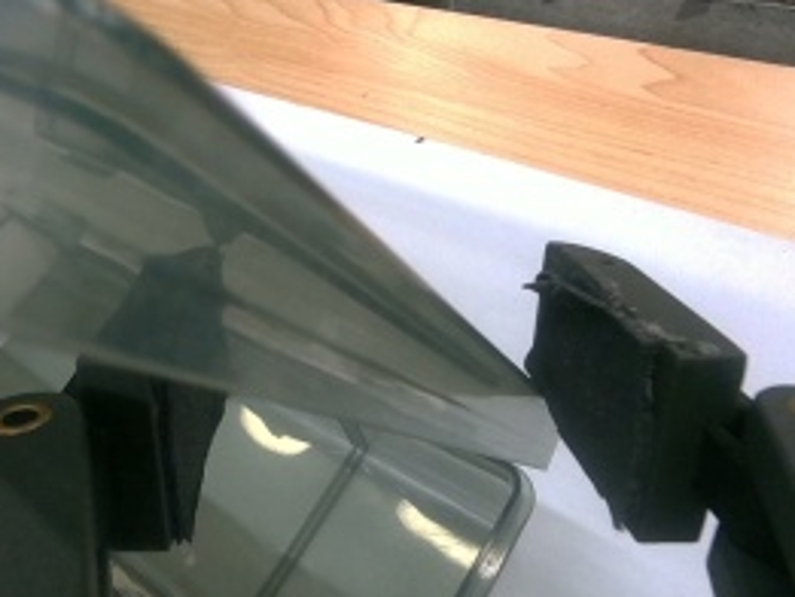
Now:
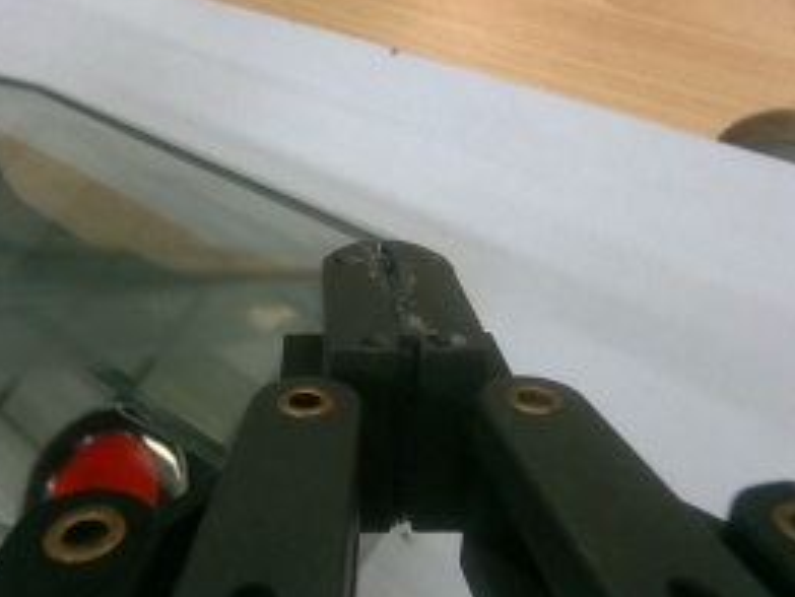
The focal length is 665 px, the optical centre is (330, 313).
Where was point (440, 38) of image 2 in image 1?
[465, 126]
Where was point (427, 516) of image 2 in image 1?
on the gripper
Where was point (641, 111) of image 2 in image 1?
[705, 209]
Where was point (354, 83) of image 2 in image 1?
[378, 174]
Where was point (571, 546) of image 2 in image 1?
on the gripper
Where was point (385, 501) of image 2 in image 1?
on the gripper
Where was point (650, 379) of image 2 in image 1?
hidden
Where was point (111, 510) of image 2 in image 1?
on the gripper
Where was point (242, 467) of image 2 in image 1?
on the gripper
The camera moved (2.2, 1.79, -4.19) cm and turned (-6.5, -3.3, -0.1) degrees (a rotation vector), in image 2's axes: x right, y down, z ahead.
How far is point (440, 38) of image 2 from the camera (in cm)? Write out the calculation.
Match in image 1: (465, 126)
Lens distortion: small
Without the rotation = (465, 126) rotated by (6.5, 3.3, 0.1) degrees = (512, 39)
Shift in x = 512 - 440 = 72 px
Pixels from centre = 512 - 330 = 182 px
Depth = (focal length · move right - pixels from centre · move ahead) / shift = (665 · 2.2 - 182 · (-4.19)) / 72 = (1463 - (-762.58)) / 72 = 2225.58 / 72 = 30.9 cm
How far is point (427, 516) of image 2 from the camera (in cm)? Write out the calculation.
Match in image 1: it moves with the camera, so can't triangulate
Depth by eye ≈ 8.8 cm
